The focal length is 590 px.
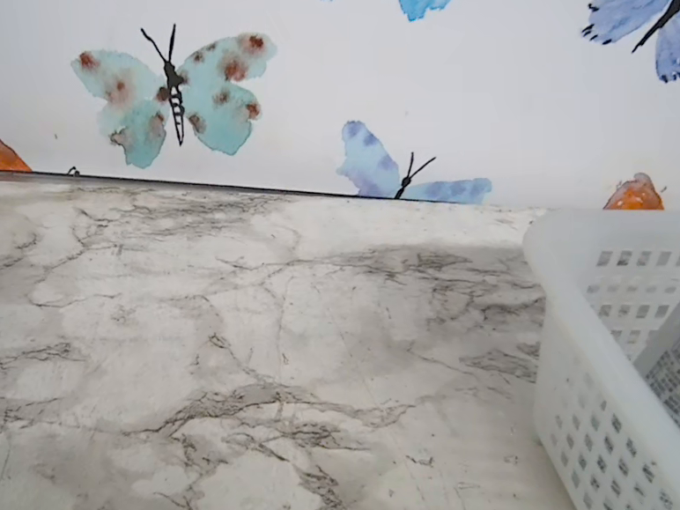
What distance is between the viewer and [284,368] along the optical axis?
13.26 inches

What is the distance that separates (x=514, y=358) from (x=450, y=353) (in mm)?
39

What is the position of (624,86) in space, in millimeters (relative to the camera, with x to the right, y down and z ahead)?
(206, -119, 507)

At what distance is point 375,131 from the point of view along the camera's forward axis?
49.0 centimetres

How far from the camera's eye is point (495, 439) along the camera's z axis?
335mm

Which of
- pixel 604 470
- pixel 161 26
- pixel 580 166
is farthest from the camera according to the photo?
pixel 580 166

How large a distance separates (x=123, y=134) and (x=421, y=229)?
242mm

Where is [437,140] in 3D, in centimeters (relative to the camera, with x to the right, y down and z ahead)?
(7.1, -8.5, 50.2)

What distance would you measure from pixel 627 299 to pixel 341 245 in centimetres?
17.5

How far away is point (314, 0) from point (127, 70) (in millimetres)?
144

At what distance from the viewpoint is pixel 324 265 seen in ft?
1.359

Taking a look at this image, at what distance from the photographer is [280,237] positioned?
1.400ft

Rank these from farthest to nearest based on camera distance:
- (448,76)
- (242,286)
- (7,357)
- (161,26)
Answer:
(448,76)
(161,26)
(242,286)
(7,357)

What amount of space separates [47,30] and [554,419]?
1.296 ft

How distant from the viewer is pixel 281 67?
44.8 cm

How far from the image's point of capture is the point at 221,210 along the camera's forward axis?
1.433 ft

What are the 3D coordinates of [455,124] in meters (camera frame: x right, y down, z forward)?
(0.084, -0.095, 0.498)

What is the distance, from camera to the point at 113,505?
0.831ft

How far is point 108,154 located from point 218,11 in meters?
0.138

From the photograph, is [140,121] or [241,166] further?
[241,166]

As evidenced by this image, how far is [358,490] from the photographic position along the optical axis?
292mm

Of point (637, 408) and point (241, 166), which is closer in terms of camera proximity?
point (637, 408)

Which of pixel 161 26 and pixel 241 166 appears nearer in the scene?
pixel 161 26
